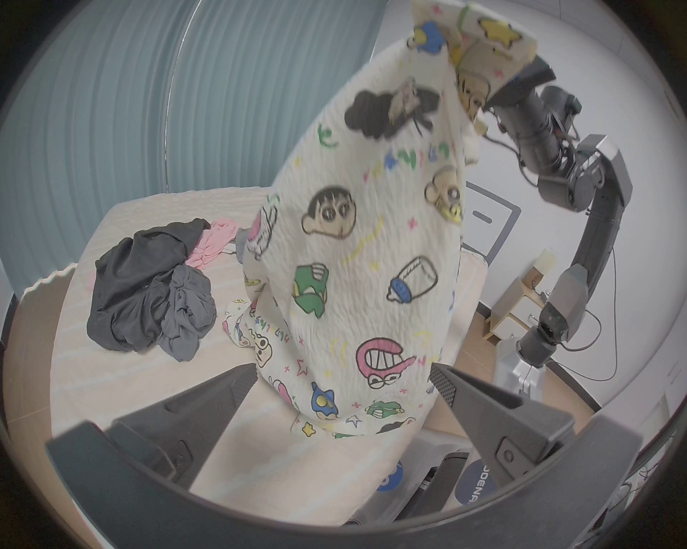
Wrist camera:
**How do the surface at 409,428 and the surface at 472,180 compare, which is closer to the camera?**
Looking at the surface at 409,428 and the surface at 472,180, the camera sits closer to the surface at 409,428.

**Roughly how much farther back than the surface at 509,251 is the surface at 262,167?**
The extra depth of the surface at 262,167 over the surface at 509,251 is 35.4 centimetres.

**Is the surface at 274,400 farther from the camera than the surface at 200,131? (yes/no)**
no

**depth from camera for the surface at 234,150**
The z-distance from the camera to the surface at 234,150 is 113.0 centimetres.

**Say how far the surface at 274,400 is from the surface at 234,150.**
The distance from the surface at 274,400 to the surface at 234,150 is 161.4 centimetres.

